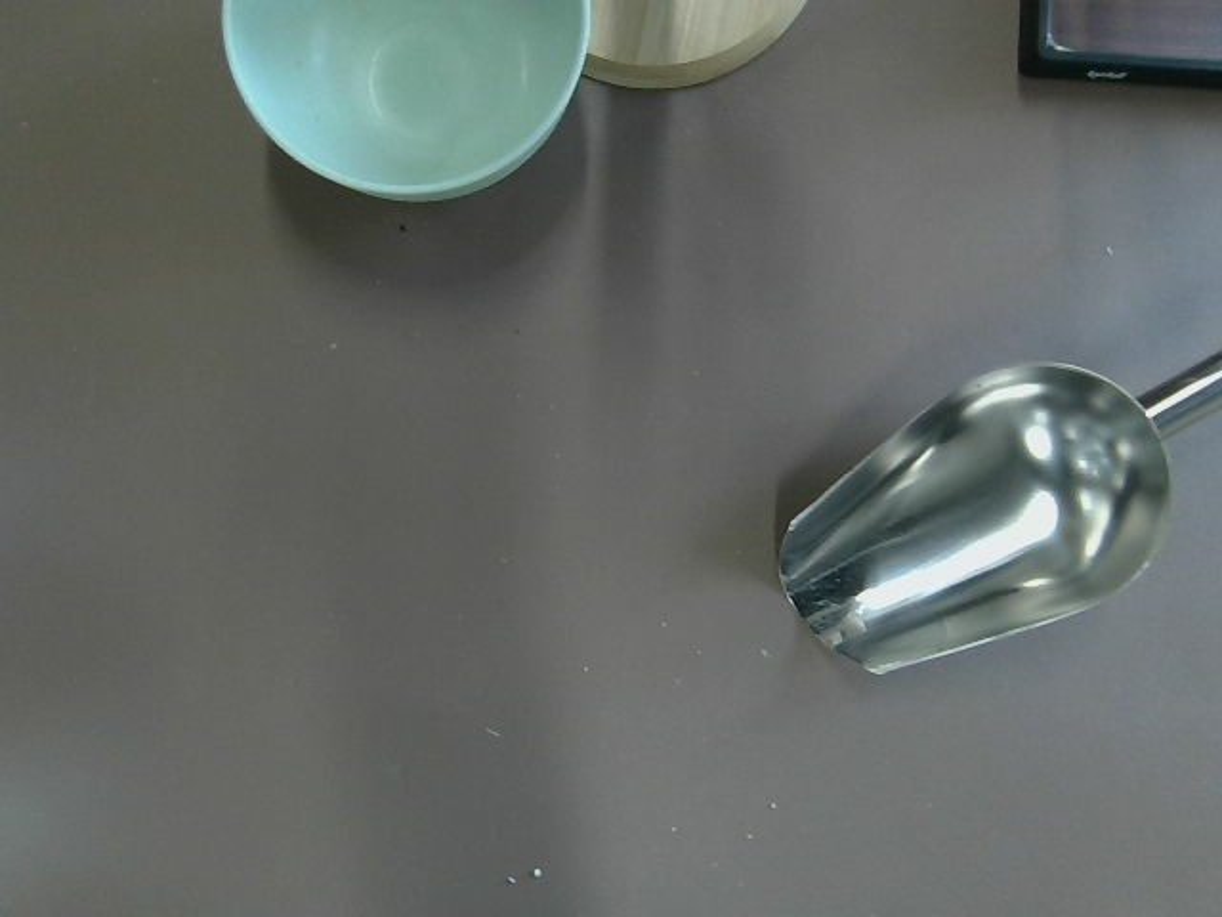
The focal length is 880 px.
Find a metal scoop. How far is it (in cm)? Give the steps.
Position in the image: (1012, 507)
Edges: (782, 576), (1164, 449)
Apparent span = √((1164 - 782)² + (576 - 449)²) = 403 px
True span ≈ 14.9 cm
Distance from the camera = focal length × true span / apparent span = 880 × 14.9 / 403 = 32.5 cm
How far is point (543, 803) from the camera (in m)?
0.367
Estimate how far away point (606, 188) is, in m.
0.375
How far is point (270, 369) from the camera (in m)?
0.373
